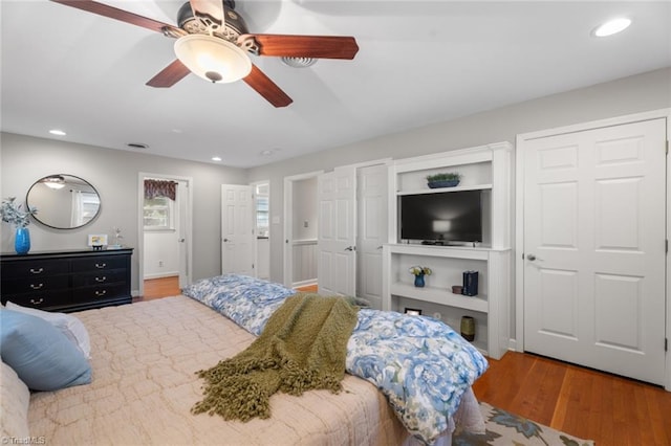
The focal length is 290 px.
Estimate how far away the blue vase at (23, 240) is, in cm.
360.4
